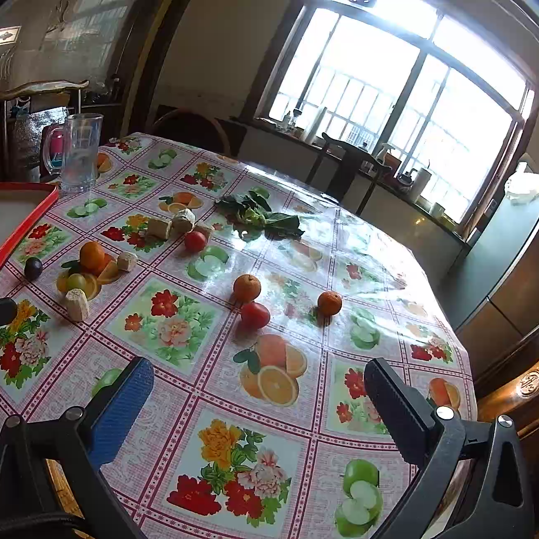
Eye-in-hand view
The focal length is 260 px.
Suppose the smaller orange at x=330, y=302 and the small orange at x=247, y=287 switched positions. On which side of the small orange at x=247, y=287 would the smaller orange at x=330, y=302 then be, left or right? left
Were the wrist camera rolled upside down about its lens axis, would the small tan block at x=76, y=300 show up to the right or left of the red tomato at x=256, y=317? right
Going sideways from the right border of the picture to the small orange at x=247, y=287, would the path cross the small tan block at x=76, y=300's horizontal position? no
